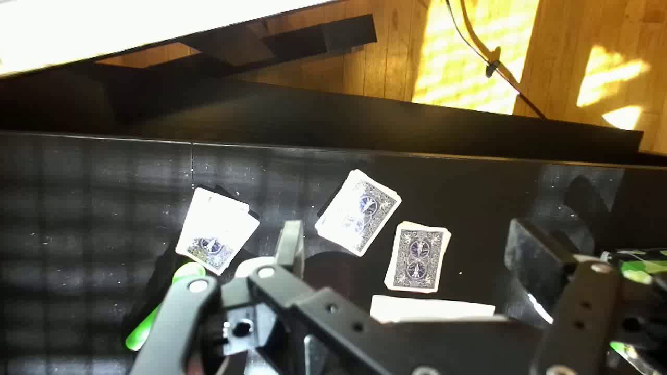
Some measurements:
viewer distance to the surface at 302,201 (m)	0.462
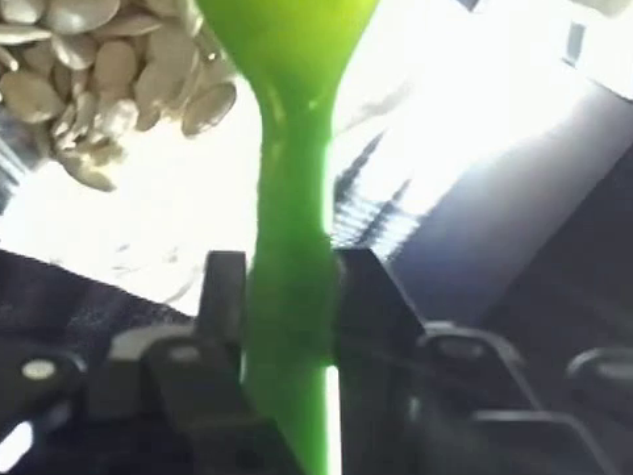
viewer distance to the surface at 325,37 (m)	0.150
